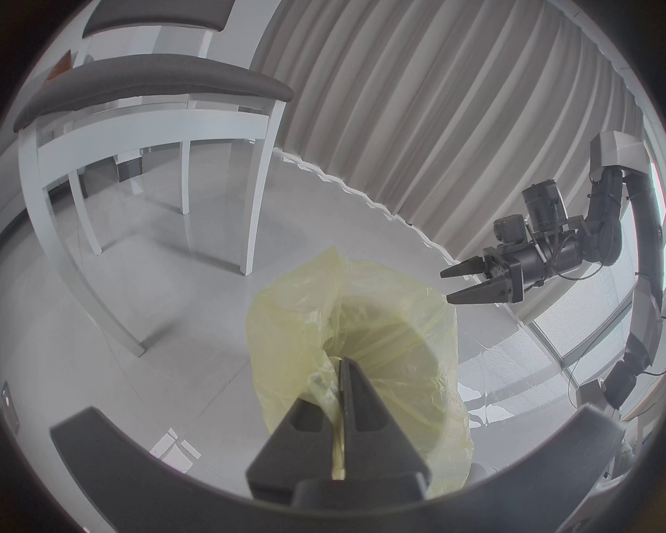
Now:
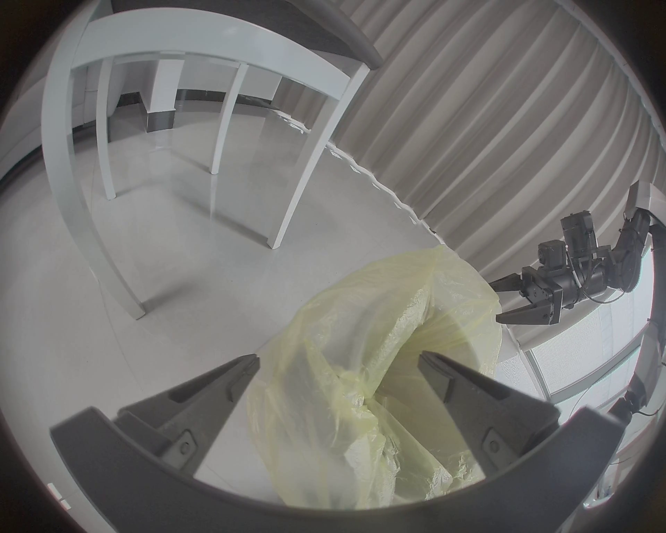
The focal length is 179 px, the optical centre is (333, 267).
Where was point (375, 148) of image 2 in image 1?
[339, 154]
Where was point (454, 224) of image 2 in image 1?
[428, 213]
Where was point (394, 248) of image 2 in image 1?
[368, 249]
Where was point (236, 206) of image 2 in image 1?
[210, 242]
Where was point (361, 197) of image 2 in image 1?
[330, 206]
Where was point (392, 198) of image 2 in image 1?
[364, 199]
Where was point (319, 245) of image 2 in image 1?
[291, 262]
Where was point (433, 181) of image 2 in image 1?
[399, 176]
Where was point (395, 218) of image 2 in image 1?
[368, 219]
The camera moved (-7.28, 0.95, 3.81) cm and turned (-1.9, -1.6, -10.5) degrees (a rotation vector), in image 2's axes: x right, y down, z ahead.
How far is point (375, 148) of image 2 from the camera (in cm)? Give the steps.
In image 1: (339, 154)
Lens distortion: too large to triangulate
Depth by eye ≈ 116.6 cm
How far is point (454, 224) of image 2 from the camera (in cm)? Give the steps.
In image 1: (428, 213)
Lens distortion: too large to triangulate
Depth by eye ≈ 115.4 cm
